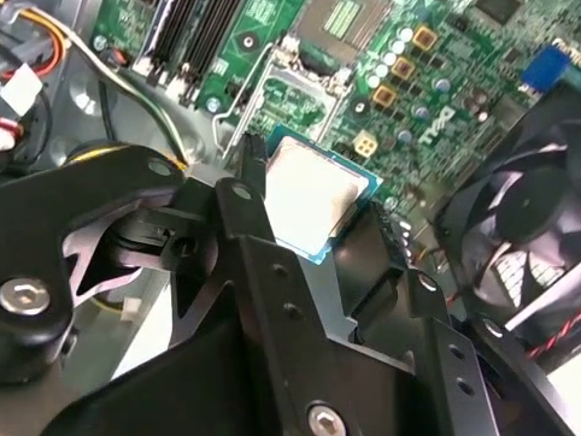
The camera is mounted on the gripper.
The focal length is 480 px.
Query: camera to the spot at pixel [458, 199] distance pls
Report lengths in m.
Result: 0.256 metres
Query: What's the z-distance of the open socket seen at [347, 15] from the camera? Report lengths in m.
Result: 0.257 metres
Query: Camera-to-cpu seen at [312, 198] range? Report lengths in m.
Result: 0.152 metres
